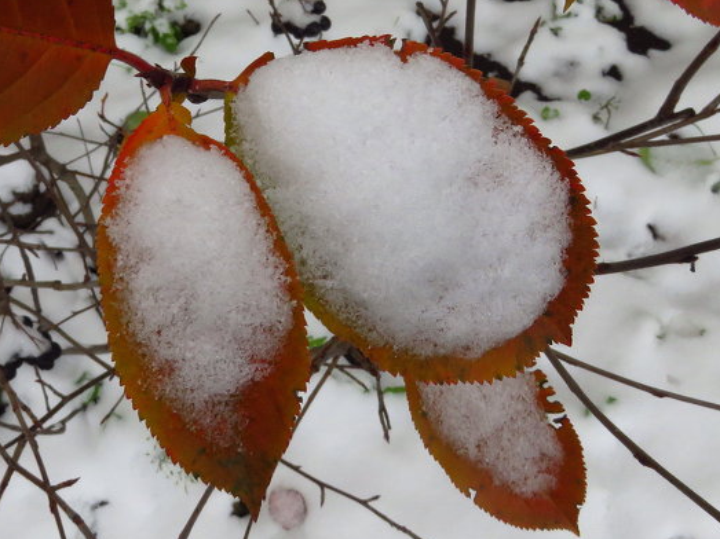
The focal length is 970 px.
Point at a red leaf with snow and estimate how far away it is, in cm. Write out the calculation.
Location: (201, 305)
Opposite edges: (157, 109), (253, 514)
Span in the image = √((253 − 157)² + (514 − 109)²) = 416 px
Real span ≈ 5.8 cm
Depth = focal length × real span / span in the image = 970 × 5.8 / 416 = 13.5 cm
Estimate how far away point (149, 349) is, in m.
0.134
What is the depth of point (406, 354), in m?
0.133
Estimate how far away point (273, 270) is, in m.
0.130
